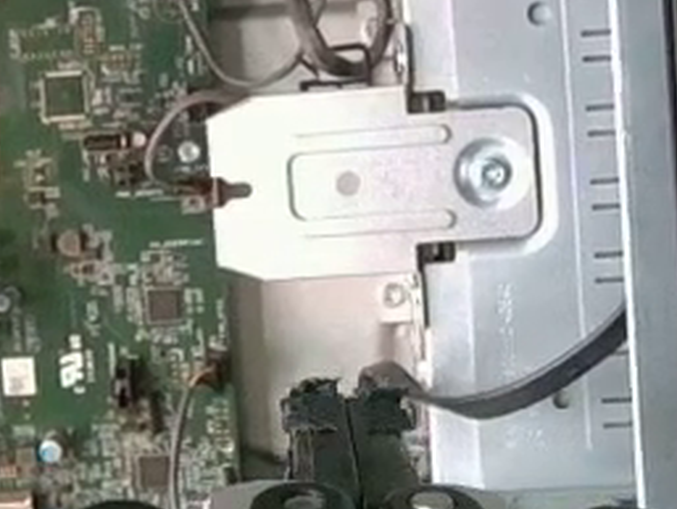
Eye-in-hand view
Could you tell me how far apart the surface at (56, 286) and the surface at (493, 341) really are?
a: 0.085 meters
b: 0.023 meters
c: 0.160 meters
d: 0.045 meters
c
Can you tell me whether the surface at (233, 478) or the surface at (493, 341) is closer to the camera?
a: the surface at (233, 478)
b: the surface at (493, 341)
b
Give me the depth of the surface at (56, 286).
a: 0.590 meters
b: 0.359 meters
b
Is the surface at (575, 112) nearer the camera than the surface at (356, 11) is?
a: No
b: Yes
b
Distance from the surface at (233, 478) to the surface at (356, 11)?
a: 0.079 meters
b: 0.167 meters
b
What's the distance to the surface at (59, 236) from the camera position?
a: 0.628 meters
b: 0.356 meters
b
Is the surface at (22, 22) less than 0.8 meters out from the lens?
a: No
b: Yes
b
